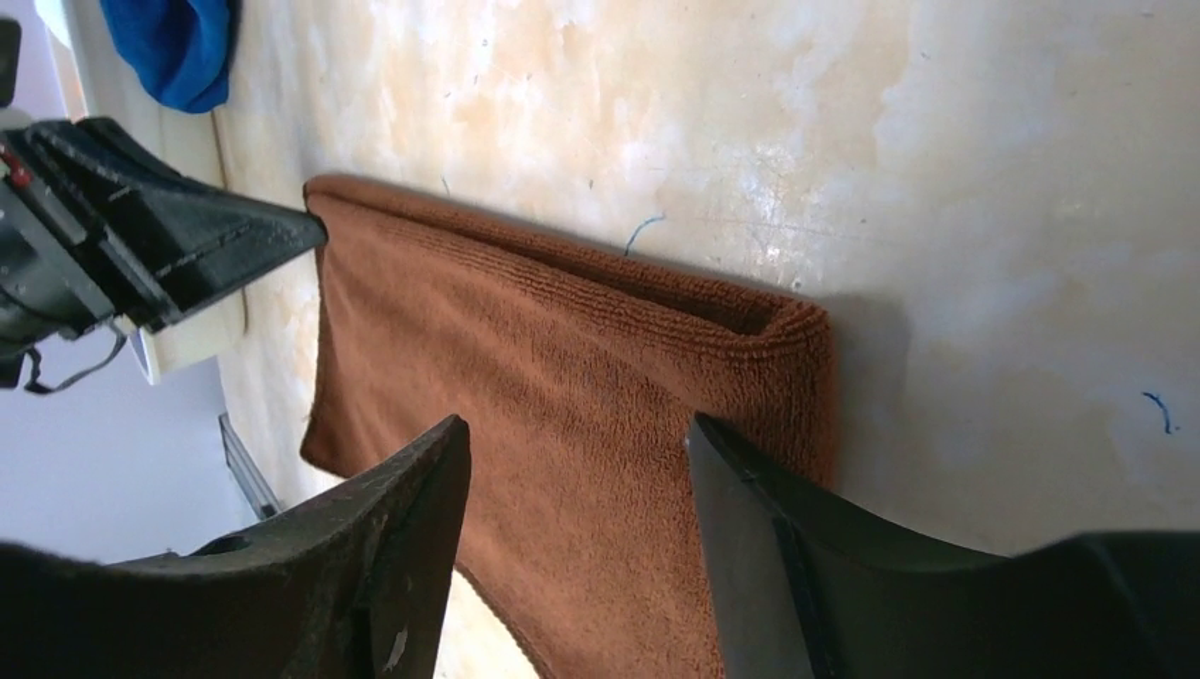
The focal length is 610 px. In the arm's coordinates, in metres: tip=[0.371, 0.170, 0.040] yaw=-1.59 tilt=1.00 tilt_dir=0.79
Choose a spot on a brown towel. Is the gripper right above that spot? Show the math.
Brown towel: pixel (493, 324)
Where the gripper would land: (646, 407)
Offset right in the image ≈ -0.073 m
Offset up in the image ≈ 0.010 m
Image right, in the arm's axes = (cos(yaw), sin(yaw)) = (cos(-1.59), sin(-1.59)) = (-0.019, -1.000)
Image up, in the arm's axes = (-sin(yaw), cos(yaw)) = (1.000, -0.019)
Move = offset right × image right + offset up × image up = -0.073 × (-0.019, -1.000) + 0.010 × (1.000, -0.019) = (0.011, 0.073) m
Goal = tip + move = (0.371, 0.170) + (0.011, 0.073) = (0.382, 0.243) m
Distance to move = √(0.011² + 0.073²) = 0.074 m
Lined up (within 0.02 m)? 0.074 ≥ 0.02, so no
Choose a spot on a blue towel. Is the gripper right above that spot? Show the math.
Blue towel: pixel (169, 31)
Where the gripper would land: (646, 407)
Offset right in the image ≈ -0.408 m
Offset up in the image ≈ 0.154 m
Image right, in the arm's axes = (cos(yaw), sin(yaw)) = (cos(-1.59), sin(-1.59)) = (-0.019, -1.000)
Image up, in the arm's axes = (-sin(yaw), cos(yaw)) = (1.000, -0.019)
Move = offset right × image right + offset up × image up = -0.408 × (-0.019, -1.000) + 0.154 × (1.000, -0.019) = (0.162, 0.405) m
Goal = tip + move = (0.371, 0.170) + (0.162, 0.405) = (0.533, 0.575) m
Distance to move = √(0.162² + 0.405²) = 0.436 m
Lined up (within 0.02 m)? 0.436 ≥ 0.02, so no
